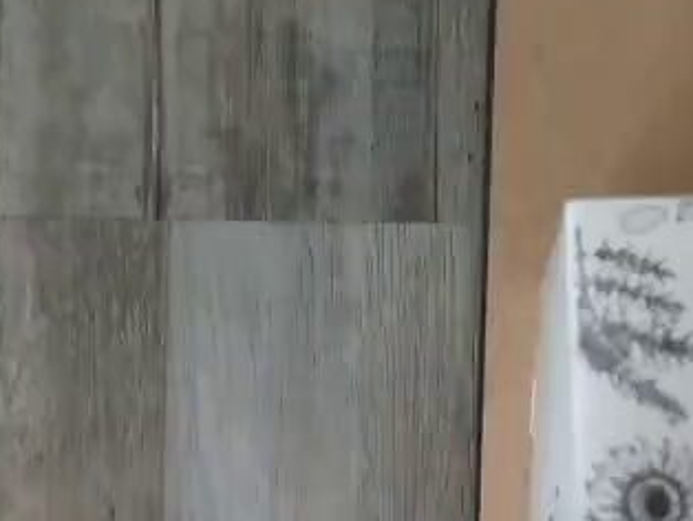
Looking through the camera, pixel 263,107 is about 41.9 centimeters away.
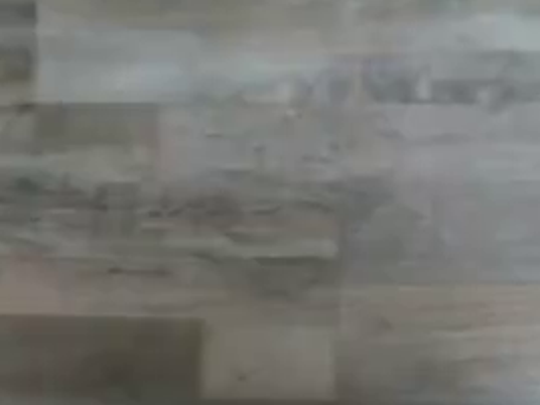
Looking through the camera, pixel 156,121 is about 98.6 centimeters away.
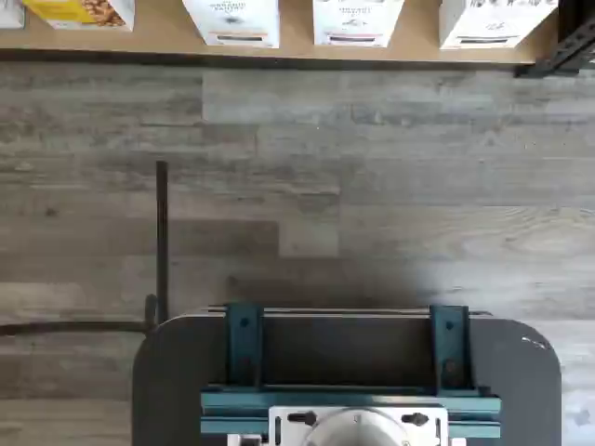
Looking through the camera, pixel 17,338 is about 100.8 centimeters away.
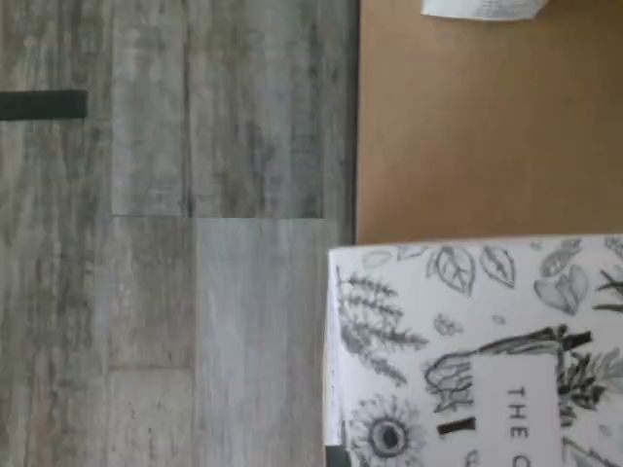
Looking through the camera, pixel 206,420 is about 37.4 centimeters away.
